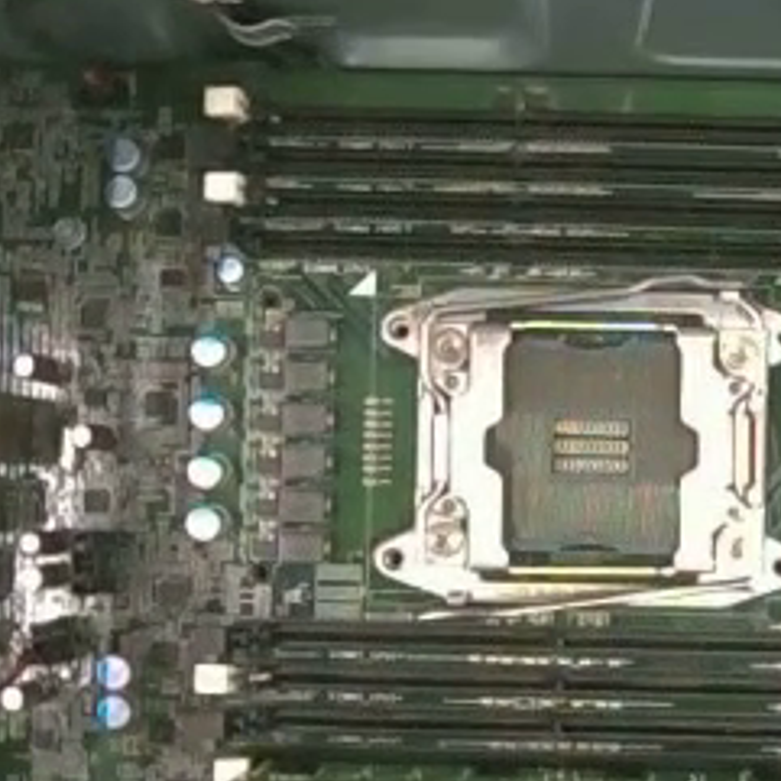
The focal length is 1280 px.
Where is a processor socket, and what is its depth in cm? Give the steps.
Pixel: (591, 432)
Edges: (419, 448), (763, 448)
Apparent size = 763 - 419 = 344 px
Real size ≈ 8.3 cm
Depth = focal length × real size / apparent size = 1280 × 8.3 / 344 = 30.9 cm
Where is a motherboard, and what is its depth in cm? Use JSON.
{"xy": [455, 503], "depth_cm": 30.9}
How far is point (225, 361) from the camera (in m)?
0.312
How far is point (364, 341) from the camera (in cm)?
31.4
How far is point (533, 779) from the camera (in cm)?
31.1
